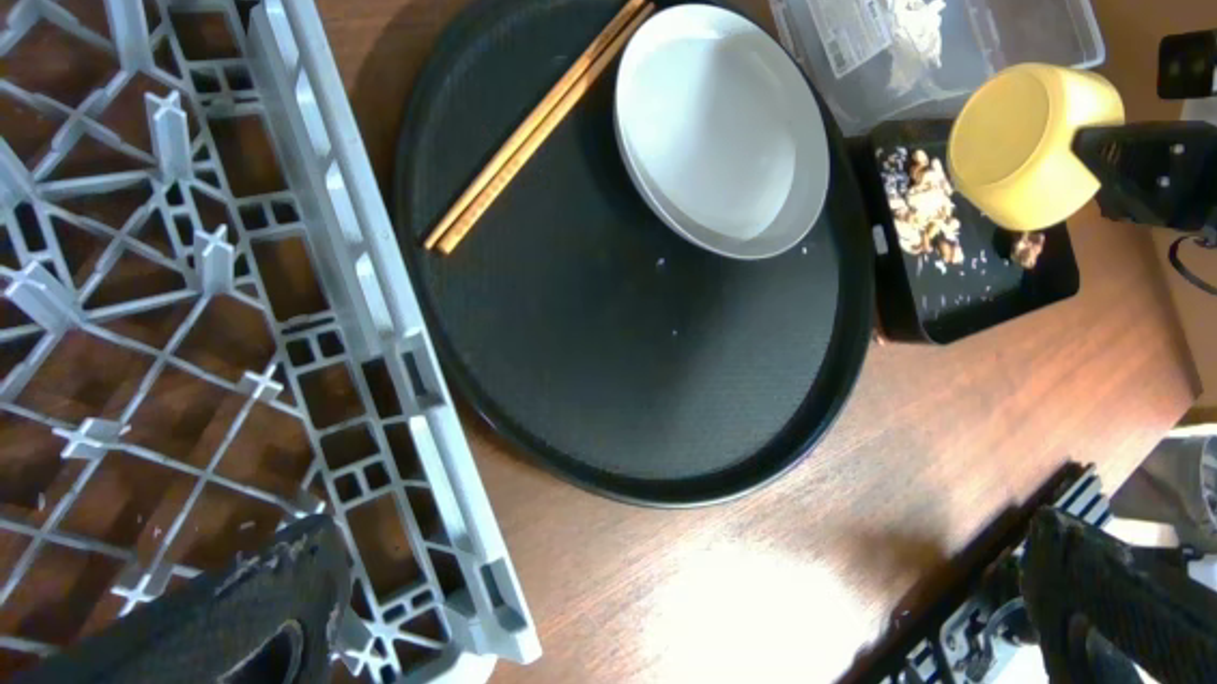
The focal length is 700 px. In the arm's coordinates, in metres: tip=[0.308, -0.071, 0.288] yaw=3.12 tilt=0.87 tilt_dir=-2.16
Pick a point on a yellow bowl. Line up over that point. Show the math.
Yellow bowl: pixel (1020, 175)
Spot straight below the gripper: (364, 493)
Gap right in the picture ≈ 0.347 m
Gap up in the picture ≈ 0.202 m
Picture right, in the arm's axes = (cos(yaw), sin(yaw)) = (cos(3.12), sin(3.12)) = (-1.000, 0.022)
Picture up, in the arm's axes = (-sin(yaw), cos(yaw)) = (-0.022, -1.000)
Move = gap right · picture right + gap up · picture up = 0.347 · (-1.000, 0.022) + 0.202 · (-0.022, -1.000) = (-0.351, -0.194) m
Target = tip + move = (0.308, -0.071) + (-0.351, -0.194) = (-0.043, -0.265) m
Distance to move = √((-0.351)² + (-0.194)²) = 0.401 m
Lined up before the move (within 0.02 m)? 0.401 ≥ 0.02, so no
